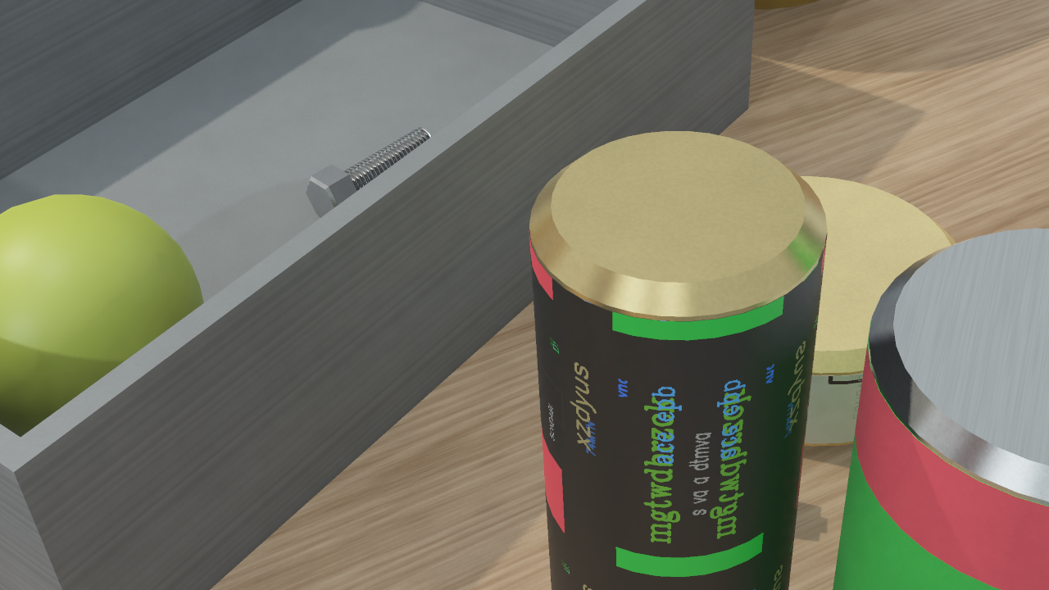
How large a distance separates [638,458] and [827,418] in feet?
0.43

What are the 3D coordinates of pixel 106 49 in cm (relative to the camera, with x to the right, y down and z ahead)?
(-15.2, -8.9, 51.8)

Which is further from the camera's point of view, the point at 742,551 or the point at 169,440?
the point at 169,440

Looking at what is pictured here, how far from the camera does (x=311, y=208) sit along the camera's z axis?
1.571 feet

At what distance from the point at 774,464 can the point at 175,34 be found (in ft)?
1.16

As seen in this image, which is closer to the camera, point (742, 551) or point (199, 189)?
point (742, 551)

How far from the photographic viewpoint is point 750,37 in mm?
496

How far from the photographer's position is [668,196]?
0.835 feet

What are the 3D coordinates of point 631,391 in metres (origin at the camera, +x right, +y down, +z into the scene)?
(0.019, 0.017, 0.249)

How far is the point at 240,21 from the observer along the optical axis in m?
0.57

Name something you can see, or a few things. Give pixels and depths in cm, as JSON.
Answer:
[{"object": "bolt", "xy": [355, 177], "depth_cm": 47.1}]

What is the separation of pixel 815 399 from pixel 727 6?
0.525ft

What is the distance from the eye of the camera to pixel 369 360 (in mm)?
381

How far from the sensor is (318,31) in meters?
0.57

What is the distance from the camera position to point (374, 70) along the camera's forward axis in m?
0.55

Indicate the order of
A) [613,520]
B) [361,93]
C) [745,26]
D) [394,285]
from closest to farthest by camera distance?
[613,520], [394,285], [745,26], [361,93]

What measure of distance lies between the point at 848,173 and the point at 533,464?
0.17 m

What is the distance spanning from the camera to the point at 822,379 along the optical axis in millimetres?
367
